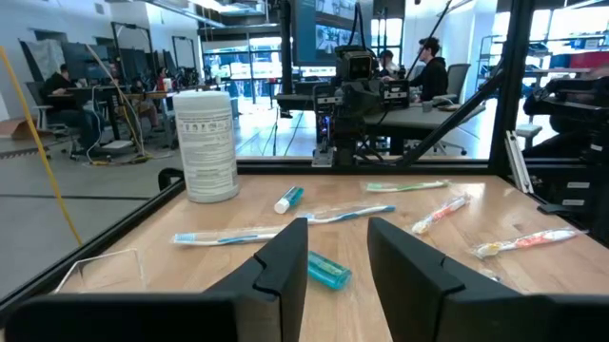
[INFO] camera depth of the small teal-blue tube at column 326, row 271 (inches): 14.4
